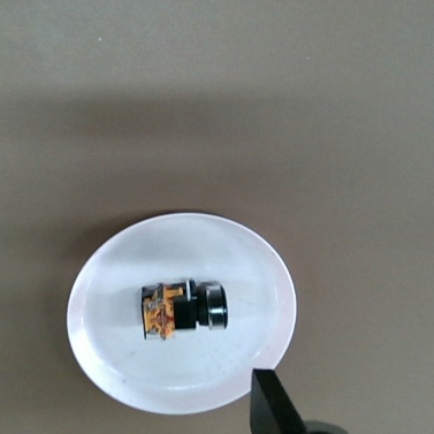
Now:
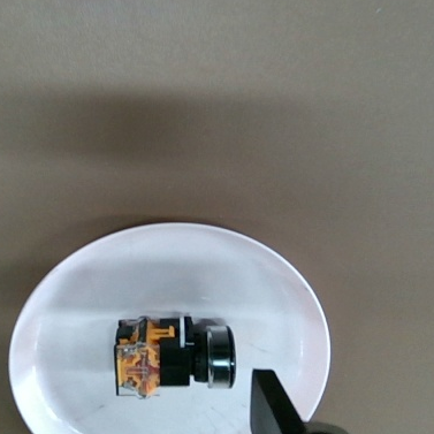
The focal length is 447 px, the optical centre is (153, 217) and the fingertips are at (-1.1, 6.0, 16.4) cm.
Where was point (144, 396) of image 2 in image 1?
[164, 338]
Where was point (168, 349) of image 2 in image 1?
[179, 302]
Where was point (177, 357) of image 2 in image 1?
[186, 308]
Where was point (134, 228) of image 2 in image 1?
[149, 219]
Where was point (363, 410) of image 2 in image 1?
[326, 344]
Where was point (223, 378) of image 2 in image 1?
[219, 321]
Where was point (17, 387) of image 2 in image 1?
[73, 340]
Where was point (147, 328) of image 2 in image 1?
[163, 290]
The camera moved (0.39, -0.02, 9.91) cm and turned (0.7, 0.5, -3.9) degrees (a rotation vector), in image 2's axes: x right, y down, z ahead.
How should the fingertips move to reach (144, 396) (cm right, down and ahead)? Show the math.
In image 1: (164, 338)
Lens distortion: small
With the camera's turn undone = (164, 338) rotated by (-0.7, -0.5, 3.9) degrees = (152, 344)
Shift in y = 344 − 396 = -52 px
Pixels from centre = 344 − 217 = 127 px
Depth = (focal length × move down − pixels from centre × move ahead) ÷ shift = (447 × (-0.02) − 127 × 9.91) ÷ (-52) = (-8.94 − 1258.57) ÷ (-52) = -1267.51 ÷ (-52) = 24.4 cm
Right of the camera = (x − centre x) × depth ÷ focal length = (144 − 153) × 24.4 ÷ 447 = -0.5 cm
Down from the camera = (y − centre y) × depth ÷ focal length = (396 − 217) × 24.4 ÷ 447 = 9.8 cm
From the fingertips = (right, down, depth) − fingertips = (-0.5, 9.8, 24.4) − (-1.1, 6.0, 16.4) = (0.6, 3.8, 8.0) cm
Between the fingers? no
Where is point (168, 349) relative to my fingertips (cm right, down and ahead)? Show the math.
In image 1: (179, 302)
Lens distortion: small
With the camera's turn undone = (179, 302) rotated by (-0.7, -0.5, 3.9) degrees = (169, 309)
Shift in y = 309 − 349 = -40 px
Pixels from centre = 309 − 217 = 92 px
Depth = (focal length × move down − pixels from centre × move ahead) ÷ shift = (447 × (-0.02) − 92 × 9.91) ÷ (-40) = (-8.94 − 911.72) ÷ (-40) = -920.66 ÷ (-40) = 23.0 cm
Right of the camera = (x − centre x) × depth ÷ focal length = (168 − 153) × 23.0 ÷ 447 = 0.8 cm
Down from the camera = (y − centre y) × depth ÷ focal length = (349 − 217) × 23.0 ÷ 447 = 6.8 cm
From the fingertips = (right, down, depth) − fingertips = (0.8, 6.8, 23.0) − (-1.1, 6.0, 16.4) = (1.9, 0.8, 6.6) cm
Between the fingers? no
